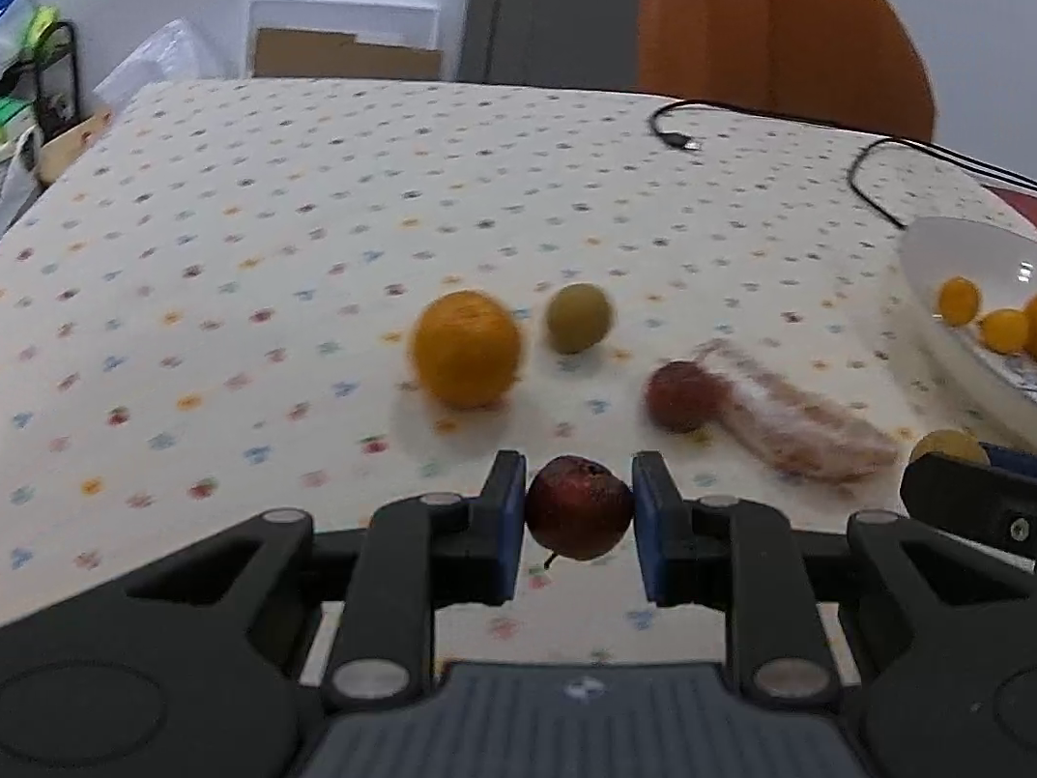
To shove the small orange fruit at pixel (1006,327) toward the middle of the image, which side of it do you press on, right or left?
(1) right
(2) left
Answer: (1)
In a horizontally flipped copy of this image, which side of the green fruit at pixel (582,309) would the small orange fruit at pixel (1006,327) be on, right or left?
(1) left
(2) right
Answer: (1)
